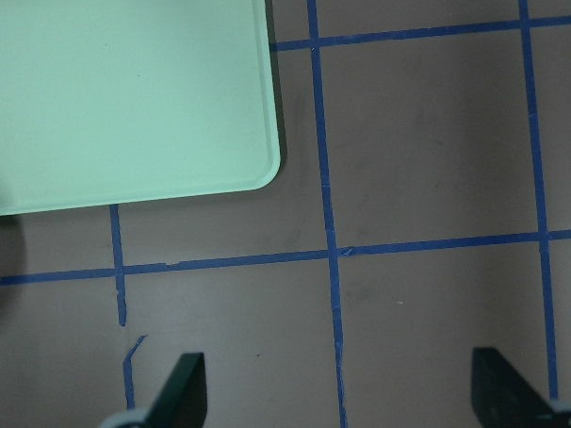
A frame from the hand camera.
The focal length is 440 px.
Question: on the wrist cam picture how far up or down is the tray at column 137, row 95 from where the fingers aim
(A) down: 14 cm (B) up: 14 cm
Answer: B

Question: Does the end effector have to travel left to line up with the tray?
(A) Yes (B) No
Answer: A

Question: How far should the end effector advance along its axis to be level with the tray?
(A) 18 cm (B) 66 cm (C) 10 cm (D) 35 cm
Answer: D

